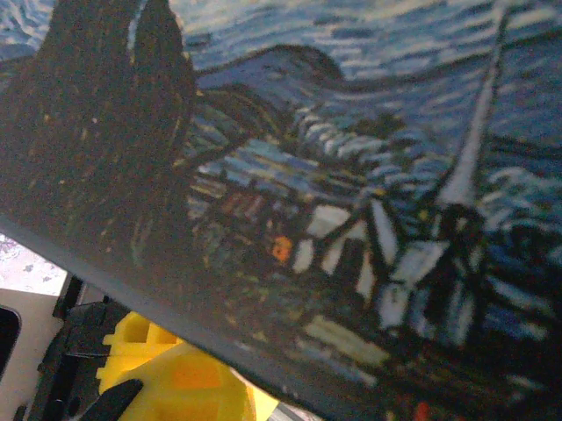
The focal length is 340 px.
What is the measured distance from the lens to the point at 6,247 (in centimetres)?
50.1

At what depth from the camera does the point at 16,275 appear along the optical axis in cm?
51.2

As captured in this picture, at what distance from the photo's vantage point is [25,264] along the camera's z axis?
0.522m
